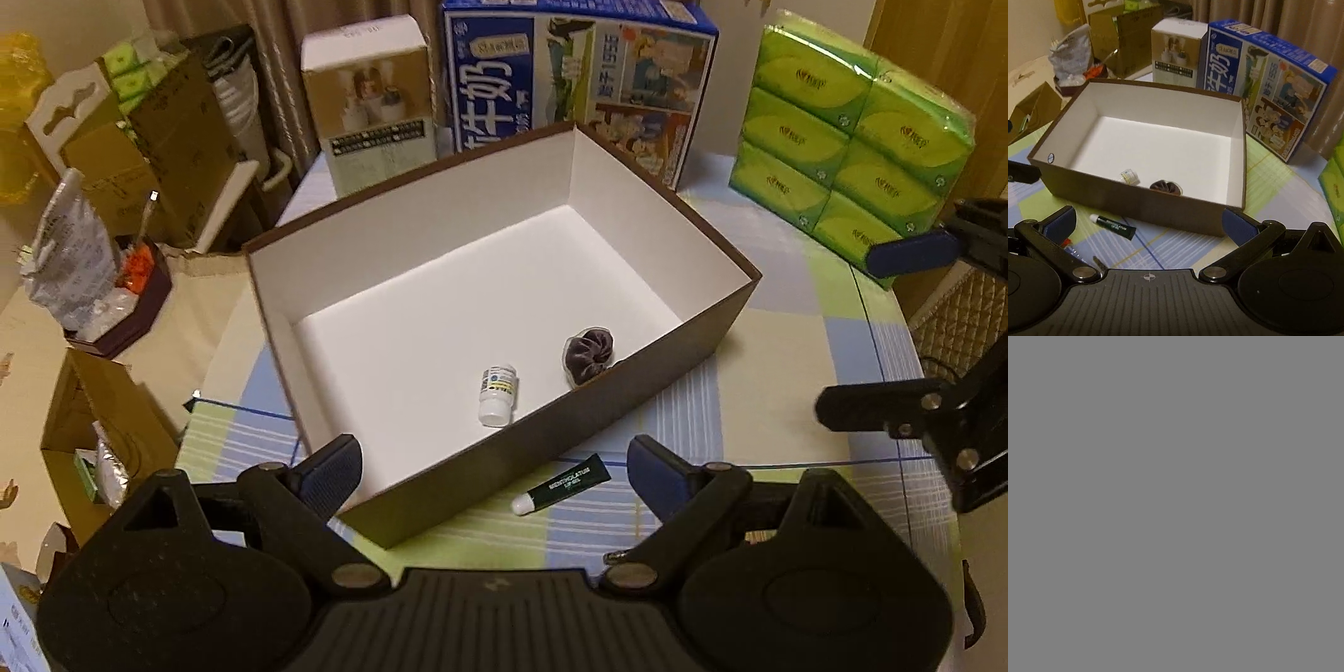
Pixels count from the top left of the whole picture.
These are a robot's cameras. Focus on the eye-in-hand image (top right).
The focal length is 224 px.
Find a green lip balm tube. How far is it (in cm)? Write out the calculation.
Location: (1113, 226)
Edges: (1089, 216), (1134, 234)
Size in pixels = sqrt((1134 - 1089)^2 + (234 - 216)^2) = 48 px
Physical size ≈ 8.5 cm
Distance = focal length * physical size / size in pixels = 224 * 8.5 / 48 = 39.7 cm
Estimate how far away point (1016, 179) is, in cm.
16.8
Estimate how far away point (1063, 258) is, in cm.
6.3
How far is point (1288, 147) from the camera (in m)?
0.410
